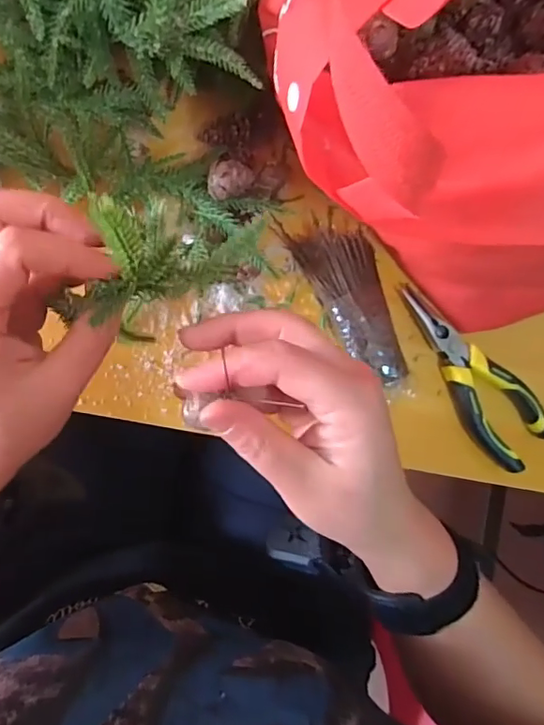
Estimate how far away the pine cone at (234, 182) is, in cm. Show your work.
Opposite edges: (207, 179), (255, 179)
Actual size: about 3.3 cm
Apparent size = 255 - 207 = 48 px
Focal length: about 520 px
Depth = focal length * actual size / apparent size = 520 * 3.3 / 48 = 35.8 cm
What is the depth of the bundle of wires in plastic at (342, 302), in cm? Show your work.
Opposite edges: (311, 225), (401, 384)
Actual size: about 13.4 cm
Apparent size = sqrt((401 - 311)^2 + (384 - 225)^2) = 183 px
Depth = focal length * actual size / apparent size = 520 * 13.4 / 183 = 38.1 cm
